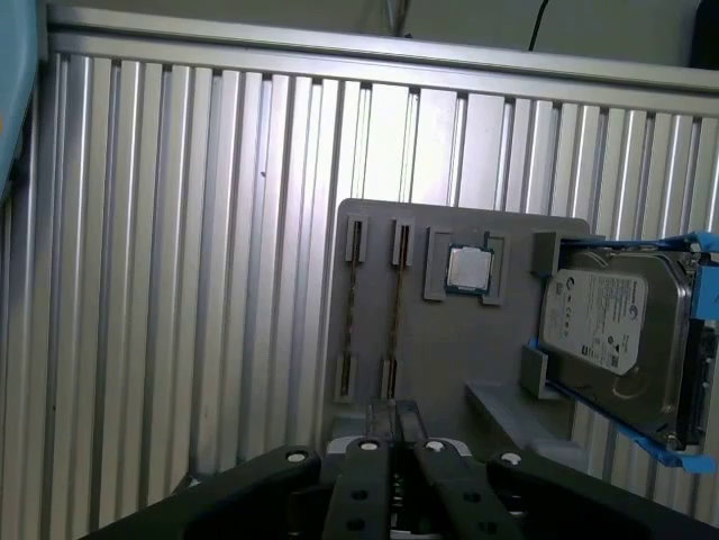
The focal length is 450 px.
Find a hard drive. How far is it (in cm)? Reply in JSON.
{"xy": [612, 326], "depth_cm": 26.7}
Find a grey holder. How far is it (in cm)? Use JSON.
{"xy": [448, 360], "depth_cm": 36.3}
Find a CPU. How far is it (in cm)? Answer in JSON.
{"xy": [469, 271], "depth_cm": 34.8}
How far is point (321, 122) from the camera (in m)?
0.356
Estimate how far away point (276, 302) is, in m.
0.365
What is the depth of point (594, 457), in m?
0.381
